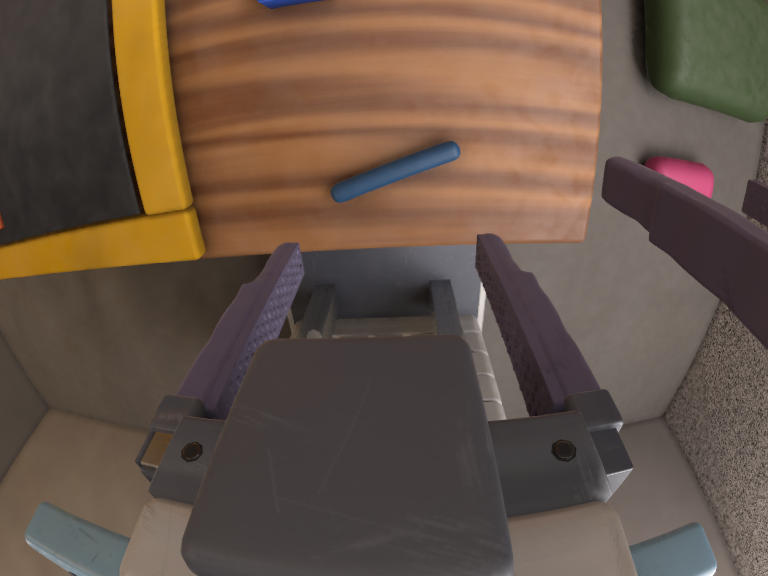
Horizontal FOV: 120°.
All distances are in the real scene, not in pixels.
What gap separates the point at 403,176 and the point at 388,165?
0.052 ft

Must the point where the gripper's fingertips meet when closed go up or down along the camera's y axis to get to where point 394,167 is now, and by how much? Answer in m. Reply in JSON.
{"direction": "up", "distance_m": 0.085}

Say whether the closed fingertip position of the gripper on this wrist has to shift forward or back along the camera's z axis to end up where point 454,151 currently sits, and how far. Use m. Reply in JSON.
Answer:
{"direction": "forward", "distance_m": 0.119}

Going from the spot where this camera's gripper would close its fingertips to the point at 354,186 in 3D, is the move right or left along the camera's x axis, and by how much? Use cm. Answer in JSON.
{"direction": "left", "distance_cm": 2.7}

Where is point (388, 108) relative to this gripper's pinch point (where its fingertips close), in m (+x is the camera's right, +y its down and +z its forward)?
(0.002, -0.136, 0.118)

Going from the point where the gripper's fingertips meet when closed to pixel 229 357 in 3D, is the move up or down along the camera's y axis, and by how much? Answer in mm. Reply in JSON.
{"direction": "down", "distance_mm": 36}

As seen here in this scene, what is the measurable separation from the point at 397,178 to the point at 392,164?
0.013 m

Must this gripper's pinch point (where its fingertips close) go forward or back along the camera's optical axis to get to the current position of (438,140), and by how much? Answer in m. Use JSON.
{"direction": "forward", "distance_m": 0.131}

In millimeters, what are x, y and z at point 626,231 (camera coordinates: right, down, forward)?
(843, -196, 1073)

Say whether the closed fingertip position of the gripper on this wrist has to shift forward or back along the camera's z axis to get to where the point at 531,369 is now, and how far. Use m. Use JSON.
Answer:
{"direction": "back", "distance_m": 0.077}

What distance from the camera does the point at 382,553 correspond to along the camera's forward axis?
0.99 inches

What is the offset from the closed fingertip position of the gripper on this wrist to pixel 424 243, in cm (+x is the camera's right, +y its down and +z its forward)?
(3.7, -2.7, 18.3)

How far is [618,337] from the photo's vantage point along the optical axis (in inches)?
51.55

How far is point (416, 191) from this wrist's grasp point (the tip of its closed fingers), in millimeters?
173

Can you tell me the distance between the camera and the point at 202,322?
1.316 m

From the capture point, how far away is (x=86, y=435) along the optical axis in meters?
1.669

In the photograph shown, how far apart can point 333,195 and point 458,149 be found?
114 mm

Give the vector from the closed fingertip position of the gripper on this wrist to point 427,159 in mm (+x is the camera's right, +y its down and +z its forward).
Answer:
(34, -91, 123)

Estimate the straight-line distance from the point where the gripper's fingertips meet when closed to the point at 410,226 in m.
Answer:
0.180

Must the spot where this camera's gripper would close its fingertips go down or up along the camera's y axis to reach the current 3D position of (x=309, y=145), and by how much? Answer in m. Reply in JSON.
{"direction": "up", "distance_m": 0.110}
